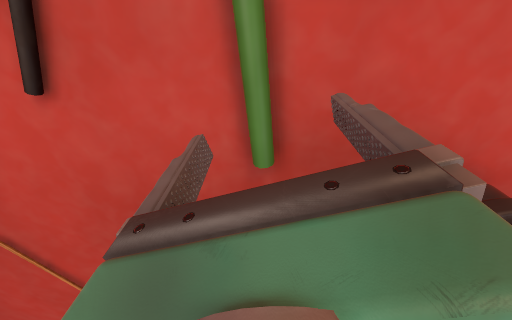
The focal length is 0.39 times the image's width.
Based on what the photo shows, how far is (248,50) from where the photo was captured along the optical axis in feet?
0.821

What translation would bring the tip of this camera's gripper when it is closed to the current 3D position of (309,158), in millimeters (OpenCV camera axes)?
(83, 25, 183)

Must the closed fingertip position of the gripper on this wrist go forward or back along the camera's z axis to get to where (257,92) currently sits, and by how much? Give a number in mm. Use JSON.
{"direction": "forward", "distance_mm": 92}

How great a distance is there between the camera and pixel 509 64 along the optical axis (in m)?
0.283

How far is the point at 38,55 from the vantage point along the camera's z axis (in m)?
0.285

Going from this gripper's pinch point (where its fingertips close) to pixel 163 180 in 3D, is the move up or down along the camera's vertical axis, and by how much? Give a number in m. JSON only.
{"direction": "down", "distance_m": 0.040}

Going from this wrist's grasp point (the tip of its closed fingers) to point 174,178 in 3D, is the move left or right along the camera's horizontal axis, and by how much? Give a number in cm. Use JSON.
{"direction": "left", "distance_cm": 6.0}

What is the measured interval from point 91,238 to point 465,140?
766 millimetres

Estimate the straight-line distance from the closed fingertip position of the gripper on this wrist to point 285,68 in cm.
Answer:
14.9

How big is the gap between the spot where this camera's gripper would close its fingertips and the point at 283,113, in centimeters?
15.2

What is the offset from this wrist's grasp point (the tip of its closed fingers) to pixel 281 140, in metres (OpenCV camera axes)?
(0.032, -0.005, 0.166)

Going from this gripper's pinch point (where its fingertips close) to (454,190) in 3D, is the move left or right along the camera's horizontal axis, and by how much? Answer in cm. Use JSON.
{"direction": "right", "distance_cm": 4.1}

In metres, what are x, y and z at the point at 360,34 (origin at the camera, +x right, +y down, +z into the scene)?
(0.132, -0.159, 0.269)

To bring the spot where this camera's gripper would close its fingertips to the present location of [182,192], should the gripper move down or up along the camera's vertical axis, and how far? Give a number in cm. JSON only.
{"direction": "down", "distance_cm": 4.8}

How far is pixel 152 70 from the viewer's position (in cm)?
29.6

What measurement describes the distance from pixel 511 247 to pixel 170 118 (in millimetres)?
355

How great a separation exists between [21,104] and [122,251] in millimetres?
421

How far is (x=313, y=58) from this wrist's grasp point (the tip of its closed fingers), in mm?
163

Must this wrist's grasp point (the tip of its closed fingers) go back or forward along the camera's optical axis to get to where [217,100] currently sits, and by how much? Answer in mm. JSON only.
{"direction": "forward", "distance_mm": 133}

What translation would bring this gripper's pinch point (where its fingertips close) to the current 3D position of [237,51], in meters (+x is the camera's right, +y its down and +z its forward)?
(-0.034, -0.117, 0.098)
